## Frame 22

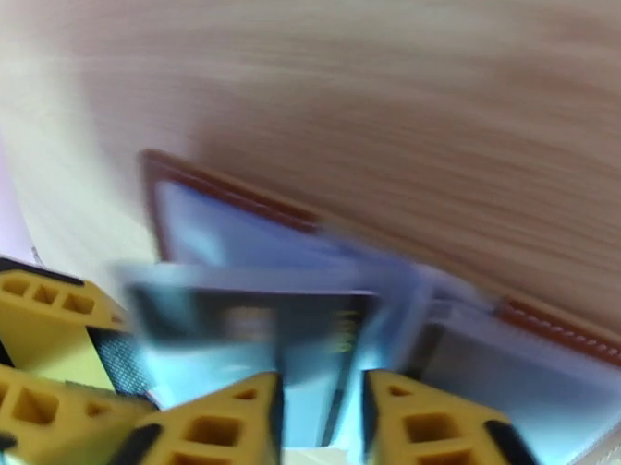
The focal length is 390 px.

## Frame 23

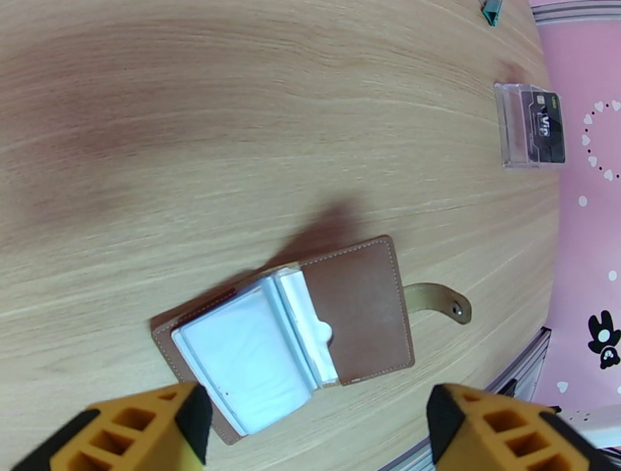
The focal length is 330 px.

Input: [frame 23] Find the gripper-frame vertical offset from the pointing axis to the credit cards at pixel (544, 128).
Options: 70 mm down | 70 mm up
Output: 70 mm up
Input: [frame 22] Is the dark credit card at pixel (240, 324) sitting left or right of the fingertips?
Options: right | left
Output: left
